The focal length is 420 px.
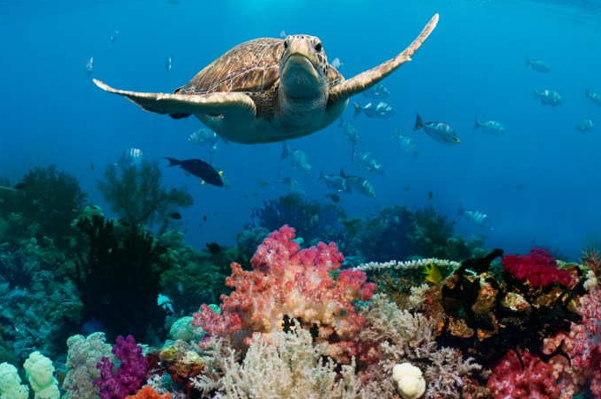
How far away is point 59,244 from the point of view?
8953 millimetres

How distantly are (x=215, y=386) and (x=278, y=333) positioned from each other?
22.8 inches

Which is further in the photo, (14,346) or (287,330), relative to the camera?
(14,346)

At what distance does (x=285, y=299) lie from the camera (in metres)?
3.27

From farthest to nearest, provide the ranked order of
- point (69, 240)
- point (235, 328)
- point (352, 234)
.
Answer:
point (352, 234) > point (69, 240) > point (235, 328)

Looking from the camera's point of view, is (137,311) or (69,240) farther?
(69,240)

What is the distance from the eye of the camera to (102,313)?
598cm

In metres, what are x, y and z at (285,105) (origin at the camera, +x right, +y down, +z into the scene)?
(-0.17, -1.10, 4.87)

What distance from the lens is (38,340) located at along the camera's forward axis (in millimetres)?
6230

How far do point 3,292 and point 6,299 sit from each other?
15.2 inches

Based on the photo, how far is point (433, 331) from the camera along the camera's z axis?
2.87 metres

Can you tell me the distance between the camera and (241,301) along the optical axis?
129 inches

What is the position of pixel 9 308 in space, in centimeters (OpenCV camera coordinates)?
(-485, 181, 709)

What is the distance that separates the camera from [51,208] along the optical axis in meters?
10.1

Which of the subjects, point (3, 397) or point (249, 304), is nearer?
point (249, 304)

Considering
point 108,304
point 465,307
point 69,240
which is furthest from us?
point 69,240

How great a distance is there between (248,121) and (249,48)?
1.34 metres

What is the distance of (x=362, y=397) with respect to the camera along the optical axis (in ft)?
8.57

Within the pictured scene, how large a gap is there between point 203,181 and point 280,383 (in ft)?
21.5

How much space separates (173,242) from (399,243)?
219 inches

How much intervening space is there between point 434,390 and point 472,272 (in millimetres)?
1306

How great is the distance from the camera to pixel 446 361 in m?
2.67

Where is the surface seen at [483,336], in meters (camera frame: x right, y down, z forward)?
(1.19, 0.89, 2.74)
